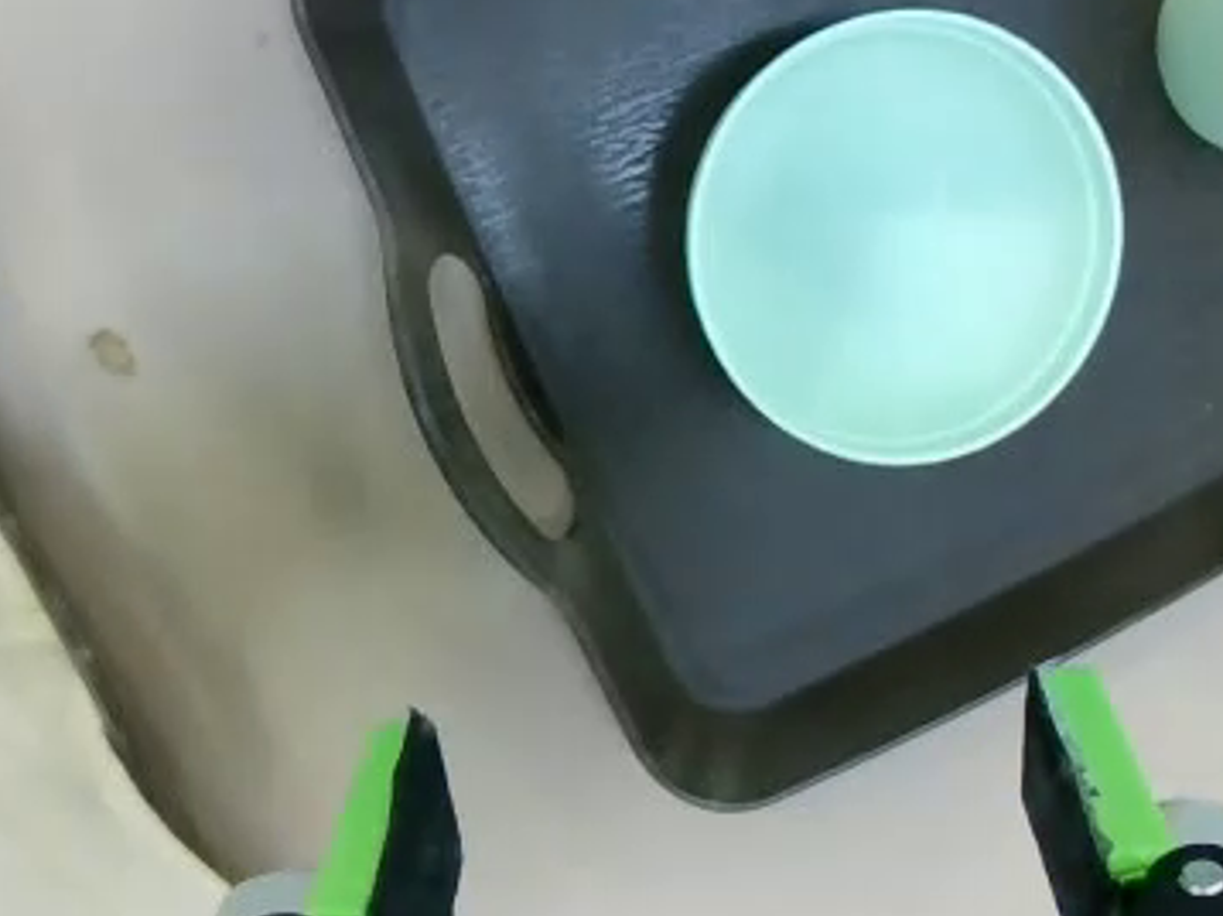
**From what you can see, is the mint green bowl at <903, 206> too wide to fit between fingers opened to 7 centimetres? Return a boolean.**
True

**With the gripper camera fixed, should the mint green bowl at <903, 206> be shifted right or left to centre it horizontally?**
left

